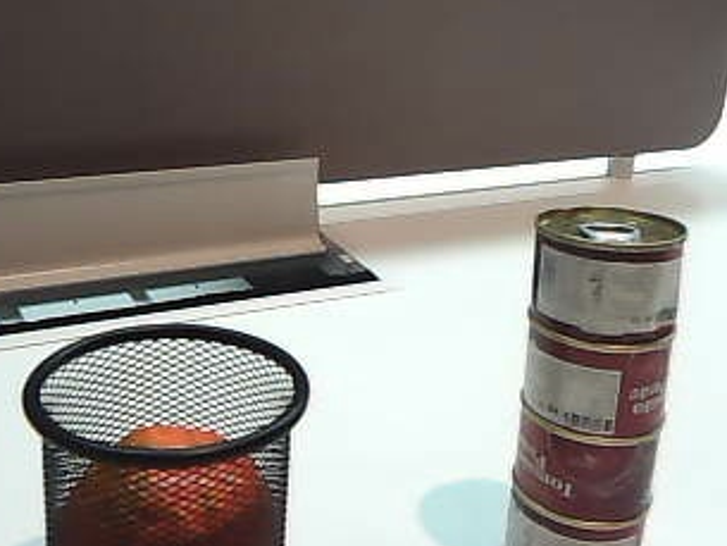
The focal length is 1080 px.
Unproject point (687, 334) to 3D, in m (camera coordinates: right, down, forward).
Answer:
(0.194, 0.037, 0.650)

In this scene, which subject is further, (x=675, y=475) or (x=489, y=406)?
(x=489, y=406)

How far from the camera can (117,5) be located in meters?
0.677

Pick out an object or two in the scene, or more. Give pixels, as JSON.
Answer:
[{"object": "cable tray", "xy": [13, 258]}, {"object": "black mesh cup", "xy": [165, 516]}]

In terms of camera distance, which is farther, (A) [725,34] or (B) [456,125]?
(A) [725,34]

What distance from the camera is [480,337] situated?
0.627 meters

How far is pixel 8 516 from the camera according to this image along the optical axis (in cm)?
44.4

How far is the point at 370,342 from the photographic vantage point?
2.005ft

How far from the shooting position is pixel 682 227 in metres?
0.385

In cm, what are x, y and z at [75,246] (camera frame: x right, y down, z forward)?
(-18.3, -1.7, 68.8)

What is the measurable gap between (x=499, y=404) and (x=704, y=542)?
129 mm

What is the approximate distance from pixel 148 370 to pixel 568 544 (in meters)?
0.167

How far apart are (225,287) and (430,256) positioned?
0.492ft

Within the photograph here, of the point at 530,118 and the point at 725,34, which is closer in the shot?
the point at 530,118

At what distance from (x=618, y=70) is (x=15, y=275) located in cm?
50.7

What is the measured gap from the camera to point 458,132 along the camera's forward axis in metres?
0.839

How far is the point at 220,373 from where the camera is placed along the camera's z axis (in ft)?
1.277

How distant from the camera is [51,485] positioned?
34.6cm
